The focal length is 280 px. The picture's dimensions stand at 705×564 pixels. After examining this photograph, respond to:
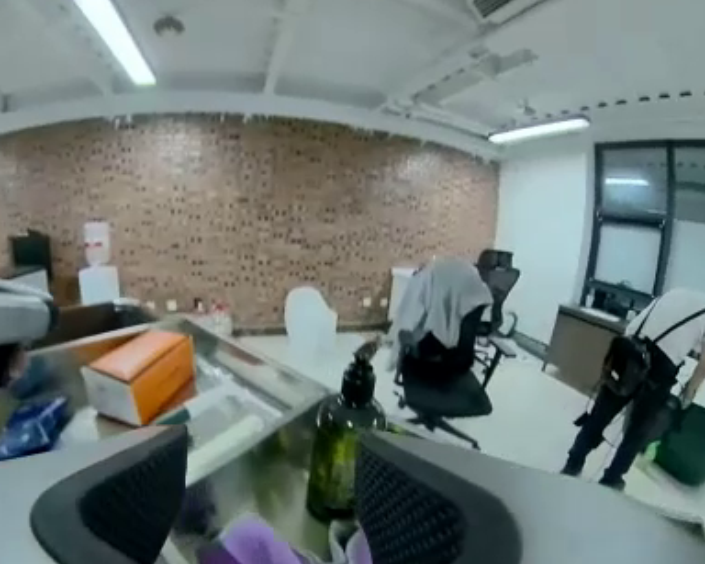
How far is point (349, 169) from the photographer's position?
462.2 cm

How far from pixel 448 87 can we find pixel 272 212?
328.4 cm

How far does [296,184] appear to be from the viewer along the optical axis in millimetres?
4261

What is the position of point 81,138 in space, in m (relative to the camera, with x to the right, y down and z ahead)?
(-3.873, -2.364, 2.623)

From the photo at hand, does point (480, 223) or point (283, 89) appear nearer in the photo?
point (283, 89)

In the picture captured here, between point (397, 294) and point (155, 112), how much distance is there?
5058mm

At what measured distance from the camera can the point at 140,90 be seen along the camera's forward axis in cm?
286.6

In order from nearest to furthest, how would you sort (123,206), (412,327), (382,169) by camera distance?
(412,327) < (123,206) < (382,169)

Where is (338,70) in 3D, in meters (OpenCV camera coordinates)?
(-0.016, -3.103, 3.652)

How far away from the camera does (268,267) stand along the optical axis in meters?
4.28

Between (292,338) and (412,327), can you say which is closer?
(412,327)

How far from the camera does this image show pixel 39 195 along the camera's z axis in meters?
2.41

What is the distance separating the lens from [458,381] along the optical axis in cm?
207.9

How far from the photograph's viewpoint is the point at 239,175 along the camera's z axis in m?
3.84

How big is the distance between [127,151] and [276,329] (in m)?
3.77

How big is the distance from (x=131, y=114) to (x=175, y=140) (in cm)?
83.4

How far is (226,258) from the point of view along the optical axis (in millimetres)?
3951
